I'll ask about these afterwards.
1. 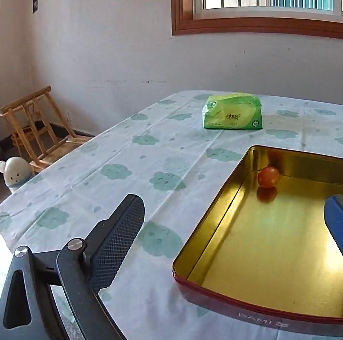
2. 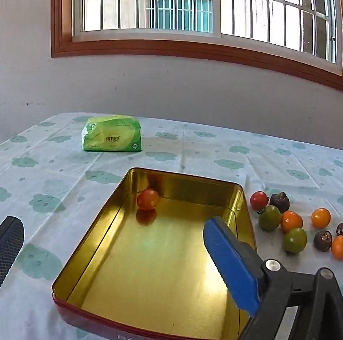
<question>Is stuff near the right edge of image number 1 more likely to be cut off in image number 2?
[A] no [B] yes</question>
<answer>[A]</answer>
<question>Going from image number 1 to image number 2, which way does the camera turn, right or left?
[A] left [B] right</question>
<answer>[B]</answer>
